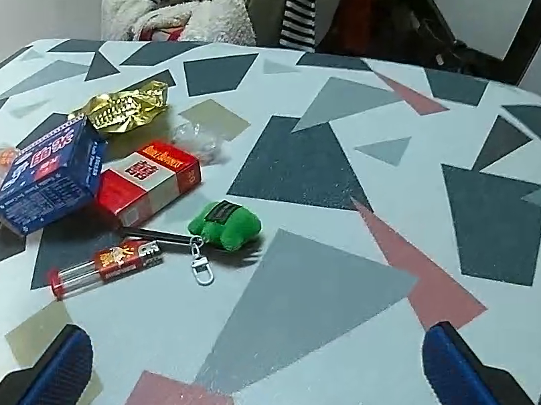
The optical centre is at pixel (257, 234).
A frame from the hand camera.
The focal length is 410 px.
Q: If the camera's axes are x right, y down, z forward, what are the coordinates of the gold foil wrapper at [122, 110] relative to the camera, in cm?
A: (-13.4, -10.2, 38.2)
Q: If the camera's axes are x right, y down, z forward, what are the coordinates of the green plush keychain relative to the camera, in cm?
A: (-2.2, 0.7, 28.0)
